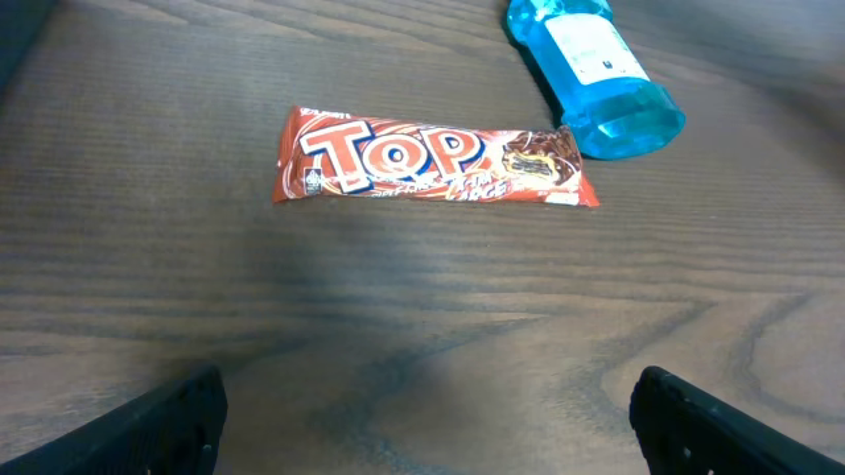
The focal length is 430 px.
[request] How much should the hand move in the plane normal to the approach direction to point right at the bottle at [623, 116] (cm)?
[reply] Right by 11.5 cm / up by 2.7 cm
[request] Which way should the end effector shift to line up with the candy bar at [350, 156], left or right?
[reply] Left
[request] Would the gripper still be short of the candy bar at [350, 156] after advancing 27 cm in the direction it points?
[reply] Nope
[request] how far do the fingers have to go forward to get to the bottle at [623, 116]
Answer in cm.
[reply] 18.3 cm
